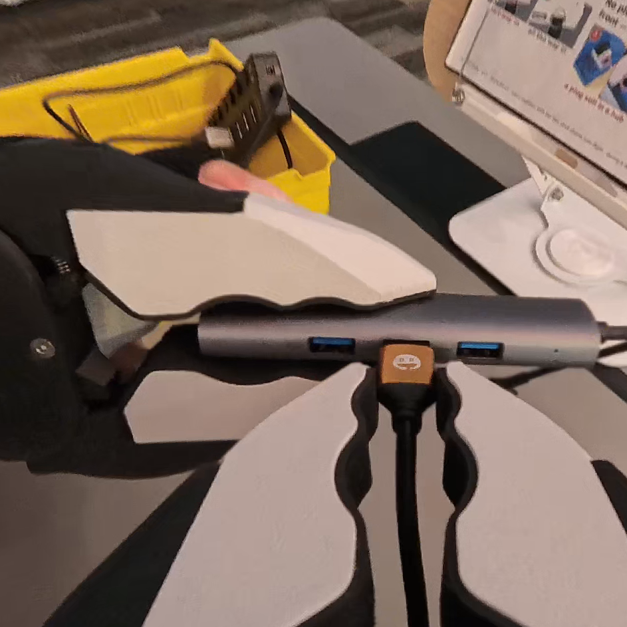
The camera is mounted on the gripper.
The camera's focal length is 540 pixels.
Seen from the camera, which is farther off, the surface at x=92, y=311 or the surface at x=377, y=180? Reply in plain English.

That's the surface at x=377, y=180.

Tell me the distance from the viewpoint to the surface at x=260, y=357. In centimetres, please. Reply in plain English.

I'd say 15.6 cm.

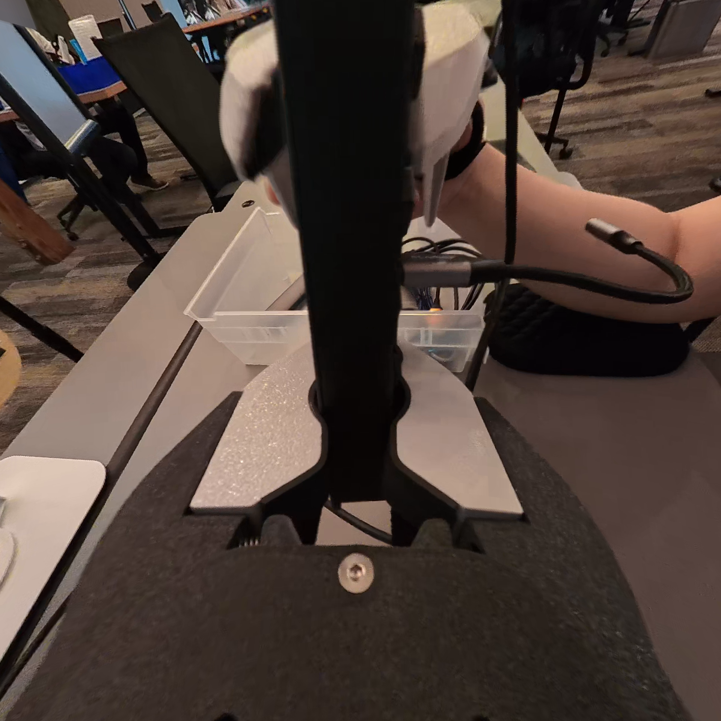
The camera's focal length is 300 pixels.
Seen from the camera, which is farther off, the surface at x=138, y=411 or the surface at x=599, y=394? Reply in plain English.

That's the surface at x=138, y=411.

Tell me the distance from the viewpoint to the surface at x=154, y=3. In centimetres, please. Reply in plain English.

I'd say 305.6 cm.

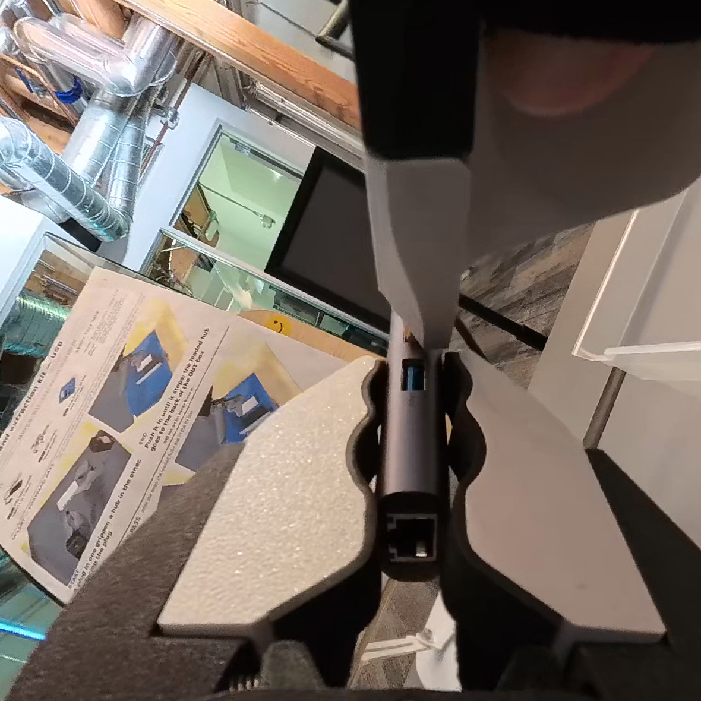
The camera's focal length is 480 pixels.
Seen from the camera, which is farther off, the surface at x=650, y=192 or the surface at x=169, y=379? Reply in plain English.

That's the surface at x=169, y=379.

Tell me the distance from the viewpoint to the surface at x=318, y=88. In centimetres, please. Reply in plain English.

I'd say 287.2 cm.

